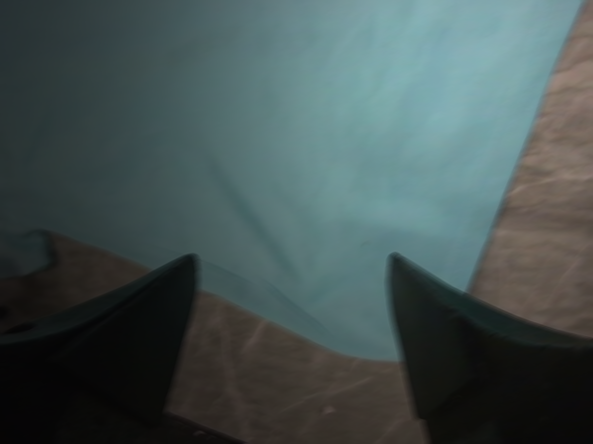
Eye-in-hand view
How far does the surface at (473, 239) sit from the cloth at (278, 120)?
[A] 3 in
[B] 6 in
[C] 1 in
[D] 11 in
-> B
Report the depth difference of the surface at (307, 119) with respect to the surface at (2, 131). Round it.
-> -4 in
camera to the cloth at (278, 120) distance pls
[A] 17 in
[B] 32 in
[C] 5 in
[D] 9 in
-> D
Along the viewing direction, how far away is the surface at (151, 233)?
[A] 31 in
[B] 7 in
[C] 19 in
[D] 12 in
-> D
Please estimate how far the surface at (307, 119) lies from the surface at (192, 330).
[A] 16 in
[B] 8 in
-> B
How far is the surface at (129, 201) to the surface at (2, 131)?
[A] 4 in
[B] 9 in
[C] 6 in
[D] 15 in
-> C
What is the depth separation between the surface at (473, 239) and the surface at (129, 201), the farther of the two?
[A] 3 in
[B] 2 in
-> A
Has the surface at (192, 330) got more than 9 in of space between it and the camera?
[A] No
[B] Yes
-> B
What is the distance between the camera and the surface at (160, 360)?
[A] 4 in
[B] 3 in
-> A
